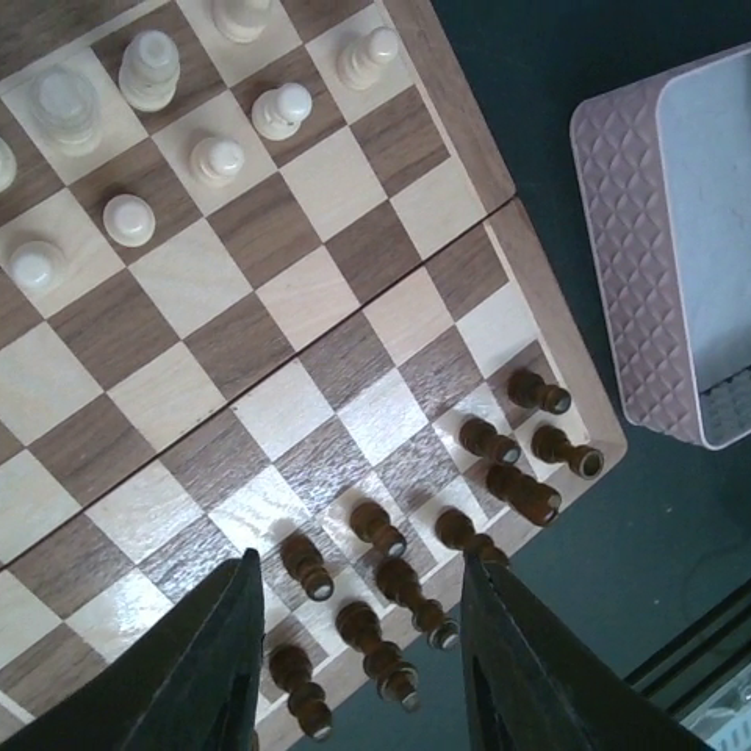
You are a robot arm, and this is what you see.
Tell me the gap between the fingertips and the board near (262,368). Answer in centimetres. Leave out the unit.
13.9
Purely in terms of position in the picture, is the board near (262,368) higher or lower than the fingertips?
higher
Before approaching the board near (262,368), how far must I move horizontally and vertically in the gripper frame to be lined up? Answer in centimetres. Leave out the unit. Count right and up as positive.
(-3.9, -2.2)
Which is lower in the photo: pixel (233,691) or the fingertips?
pixel (233,691)
